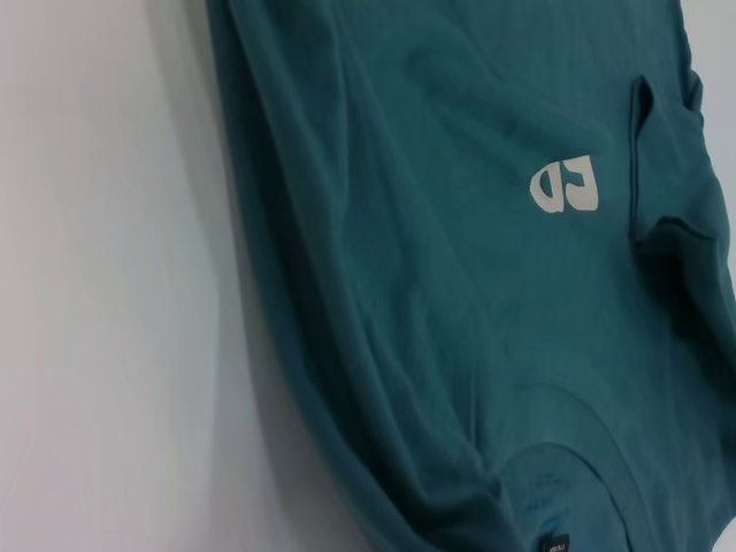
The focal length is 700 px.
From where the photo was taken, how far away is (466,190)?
0.281m

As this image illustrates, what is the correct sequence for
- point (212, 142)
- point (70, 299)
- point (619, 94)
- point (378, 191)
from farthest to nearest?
point (619, 94) > point (378, 191) > point (212, 142) > point (70, 299)

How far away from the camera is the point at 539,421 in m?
0.287

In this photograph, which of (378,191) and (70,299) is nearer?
(70,299)

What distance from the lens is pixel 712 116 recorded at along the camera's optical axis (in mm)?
559

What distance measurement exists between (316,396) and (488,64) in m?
0.182

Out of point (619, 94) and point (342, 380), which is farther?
point (619, 94)

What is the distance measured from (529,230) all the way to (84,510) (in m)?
0.221

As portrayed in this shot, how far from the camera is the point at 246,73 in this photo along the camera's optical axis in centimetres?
20.8

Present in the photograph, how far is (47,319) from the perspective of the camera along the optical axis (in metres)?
0.158

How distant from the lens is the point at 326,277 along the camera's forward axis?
0.667 feet

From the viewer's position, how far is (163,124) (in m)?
0.189

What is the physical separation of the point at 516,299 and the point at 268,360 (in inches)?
5.22

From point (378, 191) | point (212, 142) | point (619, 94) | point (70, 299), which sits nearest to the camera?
point (70, 299)

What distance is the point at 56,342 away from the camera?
158 millimetres

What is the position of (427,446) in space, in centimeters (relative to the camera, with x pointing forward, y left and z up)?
(23.0, -2.2, -5.5)

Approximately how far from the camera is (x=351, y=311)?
208 millimetres

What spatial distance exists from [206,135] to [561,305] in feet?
0.625

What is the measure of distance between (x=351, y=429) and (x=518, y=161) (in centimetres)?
16.0

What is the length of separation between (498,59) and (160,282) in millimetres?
208

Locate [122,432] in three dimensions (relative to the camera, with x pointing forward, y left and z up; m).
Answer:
(0.165, 0.056, -0.036)

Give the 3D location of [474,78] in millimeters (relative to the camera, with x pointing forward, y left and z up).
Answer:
(296, -48, 85)
